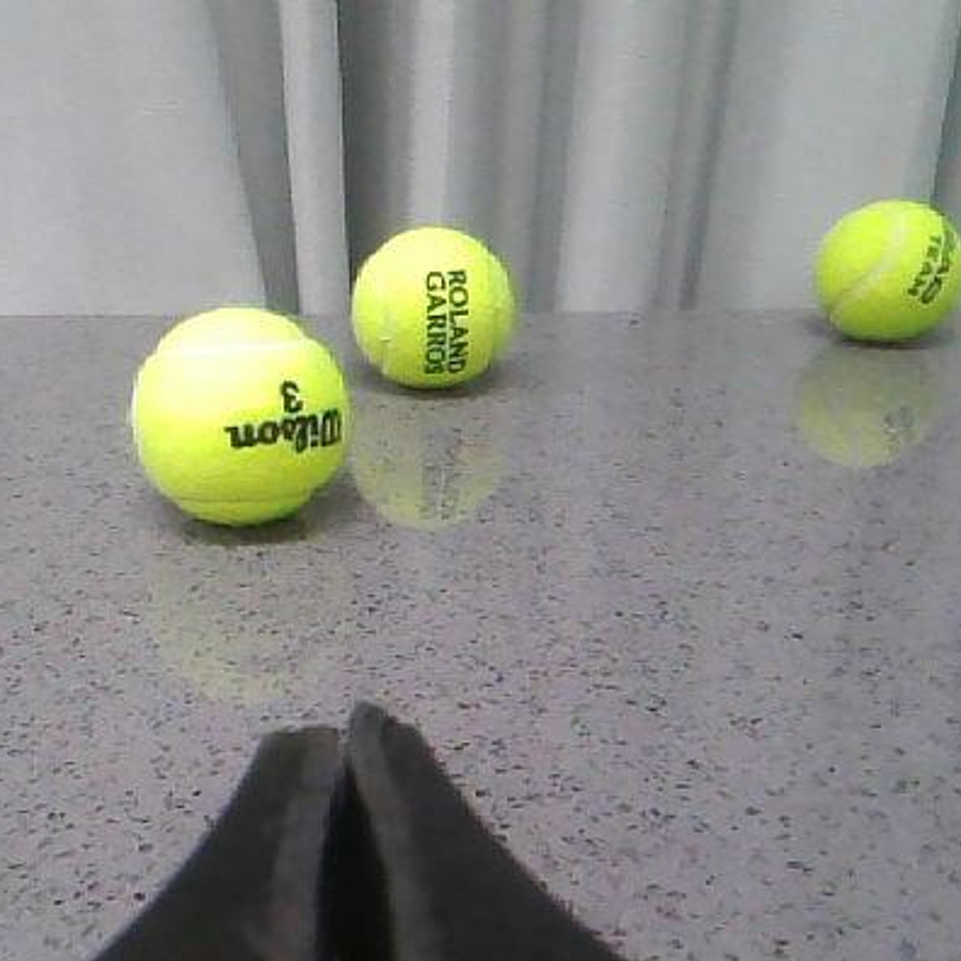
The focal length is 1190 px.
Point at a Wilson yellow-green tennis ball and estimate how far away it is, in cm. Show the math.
Location: (889, 280)
Edges: (890, 200), (890, 340)
Span in the image = 340 - 200 = 140 px
Physical span: about 6.4 cm
Depth = focal length * physical span / span in the image = 1190 * 6.4 / 140 = 54.4 cm
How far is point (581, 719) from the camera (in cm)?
27.9
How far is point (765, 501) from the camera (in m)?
0.40
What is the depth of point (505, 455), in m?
0.44
